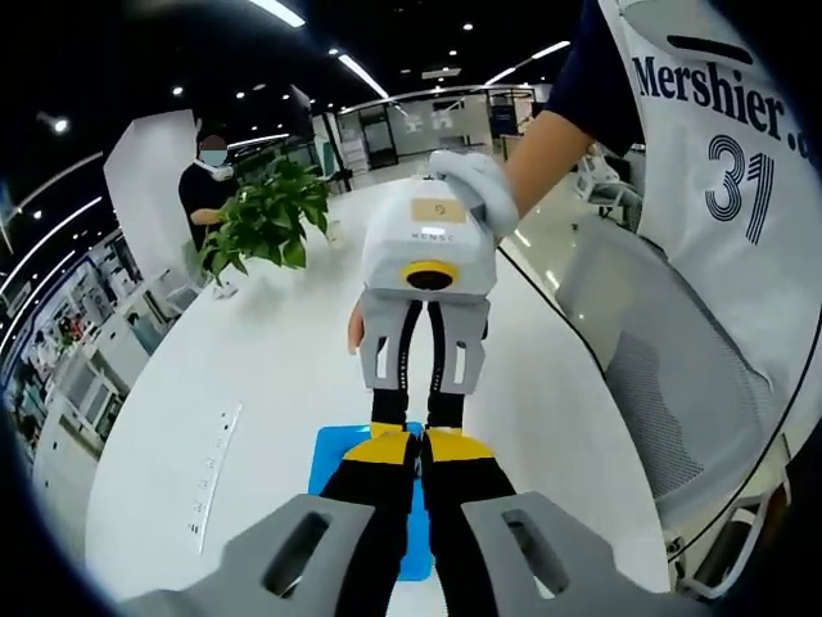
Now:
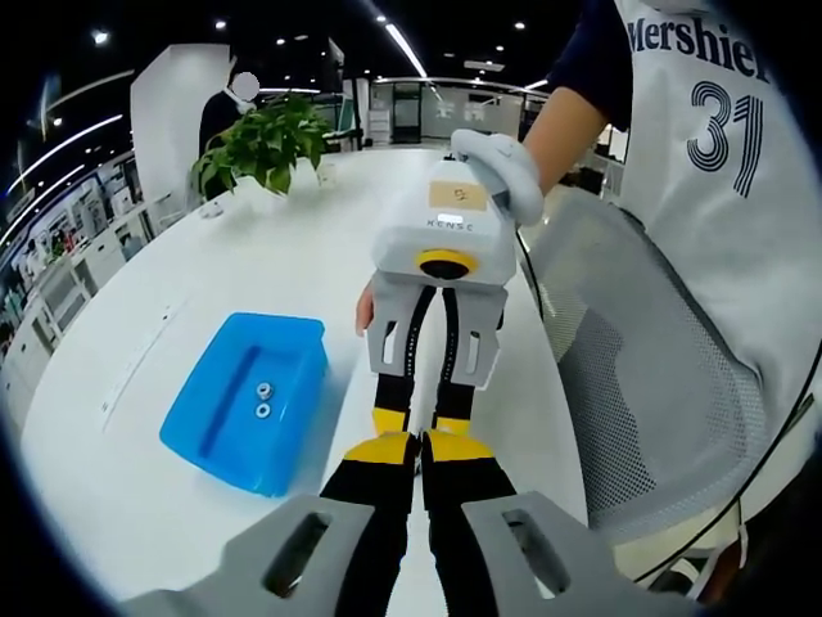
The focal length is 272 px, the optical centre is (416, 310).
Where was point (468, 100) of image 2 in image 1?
[433, 110]
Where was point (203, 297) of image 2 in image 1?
[261, 398]
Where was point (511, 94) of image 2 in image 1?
[473, 93]
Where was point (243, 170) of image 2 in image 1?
[253, 251]
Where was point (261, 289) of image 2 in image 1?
[323, 382]
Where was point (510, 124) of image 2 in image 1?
[479, 122]
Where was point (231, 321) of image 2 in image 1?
[323, 435]
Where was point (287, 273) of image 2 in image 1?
[341, 358]
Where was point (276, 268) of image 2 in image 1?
[328, 354]
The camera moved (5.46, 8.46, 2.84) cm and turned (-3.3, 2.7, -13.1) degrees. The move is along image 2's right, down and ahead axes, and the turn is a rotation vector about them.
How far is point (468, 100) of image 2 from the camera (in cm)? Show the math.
Same point in image 1: (433, 110)
Lens distortion: too large to triangulate
Depth by eye ≈ 481.3 cm
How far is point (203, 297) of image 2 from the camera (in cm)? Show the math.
Same point in image 1: (261, 398)
Lens distortion: too large to triangulate
Depth by eye ≈ 35.8 cm
